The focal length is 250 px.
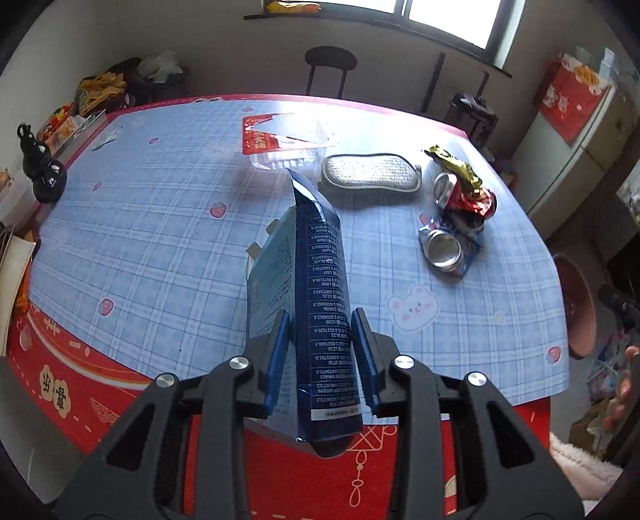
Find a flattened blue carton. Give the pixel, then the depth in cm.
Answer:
[320, 296], 10.9 cm

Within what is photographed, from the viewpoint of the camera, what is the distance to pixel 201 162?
37.3 centimetres

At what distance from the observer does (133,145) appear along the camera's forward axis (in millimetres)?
404

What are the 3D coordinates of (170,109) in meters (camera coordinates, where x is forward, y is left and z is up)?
(0.493, 0.411, 0.405)

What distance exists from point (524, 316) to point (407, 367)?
0.334 meters

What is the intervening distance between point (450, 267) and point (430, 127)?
0.427m

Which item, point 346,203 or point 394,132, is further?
point 394,132

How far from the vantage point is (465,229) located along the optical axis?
31.3 cm

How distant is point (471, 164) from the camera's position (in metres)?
0.448

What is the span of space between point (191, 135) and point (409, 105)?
134.6cm

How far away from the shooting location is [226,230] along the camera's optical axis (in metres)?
0.304

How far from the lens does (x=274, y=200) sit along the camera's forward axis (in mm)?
337

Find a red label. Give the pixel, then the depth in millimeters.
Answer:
[259, 138], 338 millimeters

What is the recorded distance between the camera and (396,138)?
18.05 inches

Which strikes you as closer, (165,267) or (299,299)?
(299,299)

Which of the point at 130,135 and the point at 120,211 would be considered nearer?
the point at 120,211

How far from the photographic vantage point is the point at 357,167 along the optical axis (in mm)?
359

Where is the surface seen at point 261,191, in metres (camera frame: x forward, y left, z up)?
(0.344, 0.086, 0.096)

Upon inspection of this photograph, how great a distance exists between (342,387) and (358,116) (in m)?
0.556
